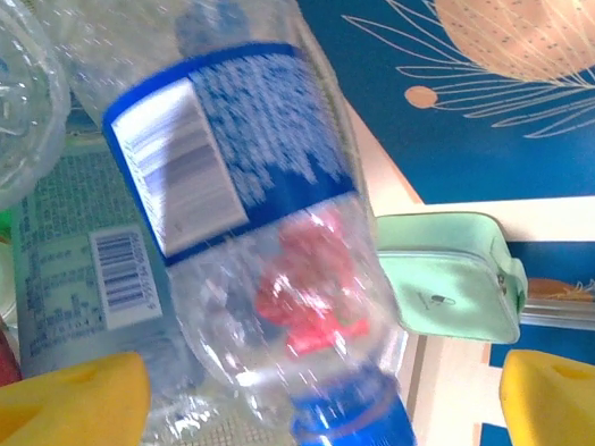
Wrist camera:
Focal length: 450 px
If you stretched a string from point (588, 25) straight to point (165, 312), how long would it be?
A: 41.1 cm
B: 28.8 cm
A: 41.1 cm
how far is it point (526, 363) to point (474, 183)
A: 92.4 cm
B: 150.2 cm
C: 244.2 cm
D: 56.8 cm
D: 56.8 cm
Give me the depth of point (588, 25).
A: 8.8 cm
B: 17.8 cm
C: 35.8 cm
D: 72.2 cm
C: 35.8 cm
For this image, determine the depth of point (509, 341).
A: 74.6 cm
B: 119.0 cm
A: 74.6 cm
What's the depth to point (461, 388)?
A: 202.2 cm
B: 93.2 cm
B: 93.2 cm
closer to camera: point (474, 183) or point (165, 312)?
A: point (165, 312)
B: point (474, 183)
A: point (165, 312)
